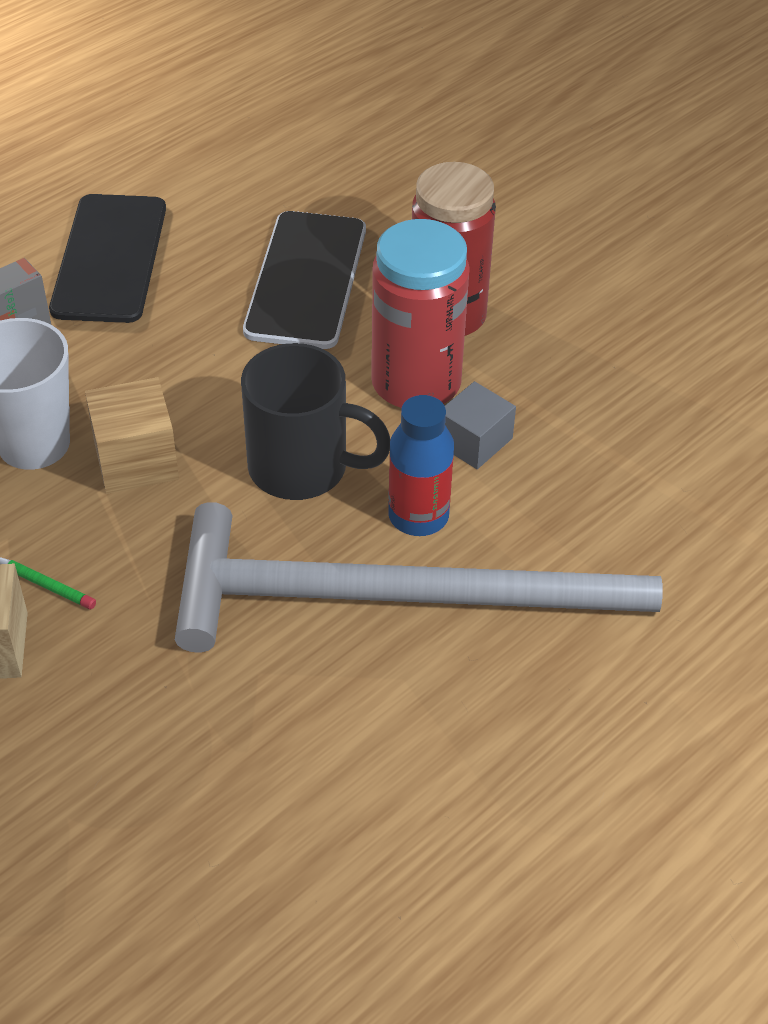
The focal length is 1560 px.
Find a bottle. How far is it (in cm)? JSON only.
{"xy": [420, 468], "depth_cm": 105.7}
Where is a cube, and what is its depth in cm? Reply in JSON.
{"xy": [132, 435], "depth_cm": 109.8}
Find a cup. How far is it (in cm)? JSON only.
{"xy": [39, 404], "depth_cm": 109.1}
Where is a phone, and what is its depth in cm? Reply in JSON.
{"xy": [305, 280], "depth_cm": 127.6}
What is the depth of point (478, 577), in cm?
105.5
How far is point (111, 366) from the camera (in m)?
1.219
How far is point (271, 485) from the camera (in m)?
1.126
